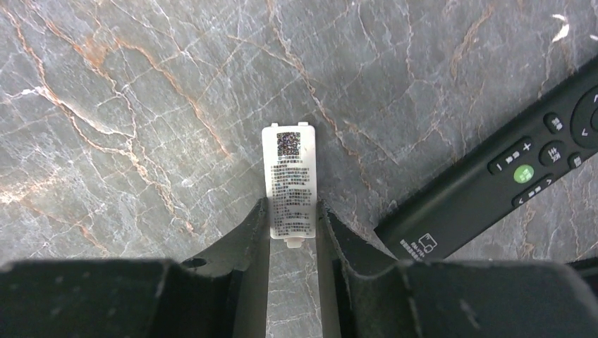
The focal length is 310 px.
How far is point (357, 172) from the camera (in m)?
0.150
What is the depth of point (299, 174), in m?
0.142
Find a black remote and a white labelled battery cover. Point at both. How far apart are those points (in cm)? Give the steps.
Black remote: pixel (544, 142), depth ≈ 13.6 cm
White labelled battery cover: pixel (287, 140), depth ≈ 13.8 cm
Offset across the image ≈ 11.6 cm
Depth offset = 13.8 - 13.6 = 0.2 cm
Distance = sqrt(offset across the image^2 + depth offset^2) = sqrt(11.6^2 + 0.2^2) = 11.6 cm
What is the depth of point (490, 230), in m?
0.170
